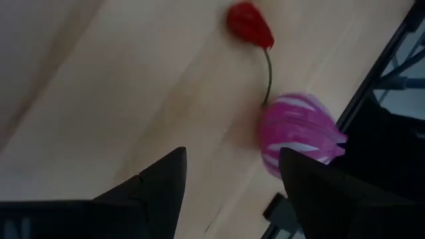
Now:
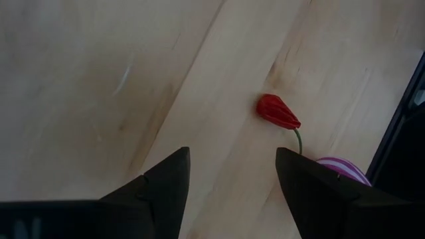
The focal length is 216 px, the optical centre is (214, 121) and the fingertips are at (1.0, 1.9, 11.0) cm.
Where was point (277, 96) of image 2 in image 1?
[254, 5]
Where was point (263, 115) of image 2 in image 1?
[233, 28]
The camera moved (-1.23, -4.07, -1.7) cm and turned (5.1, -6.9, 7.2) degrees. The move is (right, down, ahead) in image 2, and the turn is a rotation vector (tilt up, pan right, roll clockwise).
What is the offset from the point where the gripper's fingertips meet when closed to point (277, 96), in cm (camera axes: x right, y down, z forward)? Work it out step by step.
Same point in image 1: (254, 5)
Lens distortion: small
Corrected for the turn = (254, 5) rotated by (-5.1, 6.9, -7.2) degrees = (266, 21)
Parallax in y = 21 - 96 = -75 px
Pixels from centre = 21 - 121 = -100 px
Depth = (focal length × move down - pixels from centre × move ahead) / parallax = (216 × (-4.07) - (-100) × (-1.7)) / (-75) = (-879.12 - 170) / (-75) = -1049.12 / (-75) = 14.0 cm
Right of the camera = (x - centre x) × depth / focal length = (277 - 214) × 14.0 / 216 = 4.1 cm
Down from the camera = (y - centre y) × depth / focal length = (96 - 121) × 14.0 / 216 = -1.6 cm
From the fingertips = (right, down, depth) - fingertips = (4.1, -1.6, 14.0) - (1.0, 1.9, 11.0) = (3.1, -3.5, 3.0) cm
If I closed now, would that point be between the fingertips? no
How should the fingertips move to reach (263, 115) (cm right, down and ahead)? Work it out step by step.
Same point in image 1: (233, 28)
Lens distortion: small
Corrected for the turn = (233, 28) rotated by (-5.1, 6.9, -7.2) degrees = (248, 46)
Parallax in y = 46 - 115 = -69 px
Pixels from centre = 46 - 121 = -75 px
Depth = (focal length × move down - pixels from centre × move ahead) / parallax = (216 × (-4.07) - (-75) × (-1.7)) / (-69) = (-879.12 - 127.5) / (-69) = -1006.62 / (-69) = 14.6 cm
Right of the camera = (x - centre x) × depth / focal length = (263 - 214) × 14.6 / 216 = 3.3 cm
Down from the camera = (y - centre y) × depth / focal length = (115 - 121) × 14.6 / 216 = -0.4 cm
From the fingertips = (right, down, depth) - fingertips = (3.3, -0.4, 14.6) - (1.0, 1.9, 11.0) = (2.3, -2.3, 3.6) cm
If I closed now, would that point be between the fingertips? no
